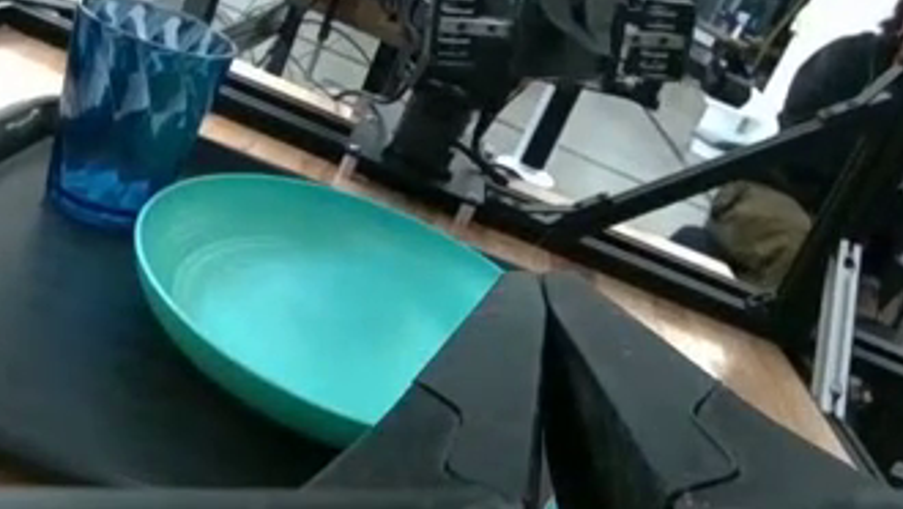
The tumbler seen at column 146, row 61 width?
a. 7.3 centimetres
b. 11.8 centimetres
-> a
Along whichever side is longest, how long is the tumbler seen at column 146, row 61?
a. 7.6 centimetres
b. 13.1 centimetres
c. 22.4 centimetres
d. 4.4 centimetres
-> b
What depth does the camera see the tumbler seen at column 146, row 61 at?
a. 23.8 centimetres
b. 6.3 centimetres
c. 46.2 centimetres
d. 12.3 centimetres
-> c
